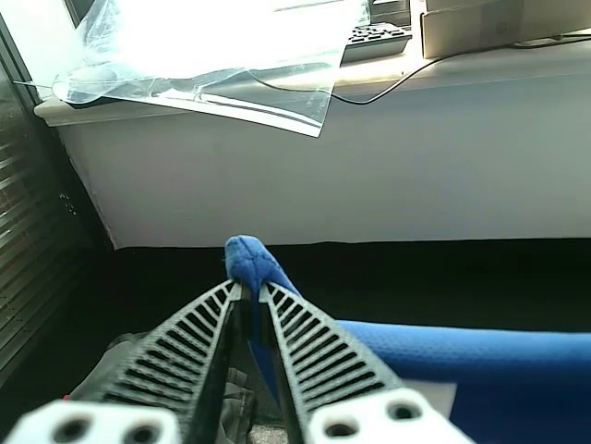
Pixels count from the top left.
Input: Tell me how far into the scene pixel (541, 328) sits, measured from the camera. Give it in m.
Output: 0.50m.
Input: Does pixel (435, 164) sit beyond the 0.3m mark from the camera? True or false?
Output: True.
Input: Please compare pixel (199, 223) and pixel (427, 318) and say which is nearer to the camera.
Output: Pixel (427, 318).
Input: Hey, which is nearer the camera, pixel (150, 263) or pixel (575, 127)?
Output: Pixel (575, 127).
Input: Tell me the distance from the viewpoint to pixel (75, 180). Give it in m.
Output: 0.73m.
